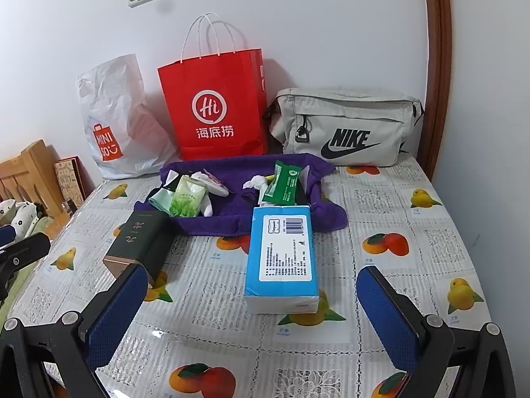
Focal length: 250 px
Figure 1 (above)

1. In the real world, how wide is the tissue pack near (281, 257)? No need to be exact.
9 cm
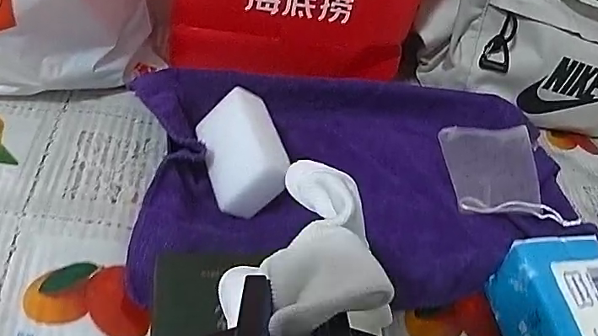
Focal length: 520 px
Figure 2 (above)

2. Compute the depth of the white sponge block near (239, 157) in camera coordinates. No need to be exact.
35 cm
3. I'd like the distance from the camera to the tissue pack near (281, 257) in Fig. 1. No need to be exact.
31 cm
